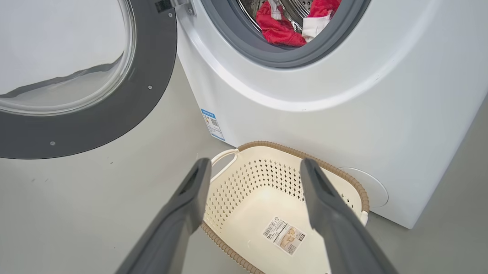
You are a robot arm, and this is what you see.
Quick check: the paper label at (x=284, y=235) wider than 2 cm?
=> Yes.
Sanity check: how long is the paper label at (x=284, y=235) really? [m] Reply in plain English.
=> In real life, the paper label at (x=284, y=235) is about 0.075 m long.
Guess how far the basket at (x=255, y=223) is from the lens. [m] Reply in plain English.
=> Measured from the camera, the basket at (x=255, y=223) is 0.506 m away.
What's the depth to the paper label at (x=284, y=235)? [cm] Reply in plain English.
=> The paper label at (x=284, y=235) sits 47.0 cm from the camera.
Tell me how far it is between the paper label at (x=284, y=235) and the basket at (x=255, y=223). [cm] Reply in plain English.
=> The segment joining the paper label at (x=284, y=235) and the basket at (x=255, y=223) has a length of 6.9 cm.
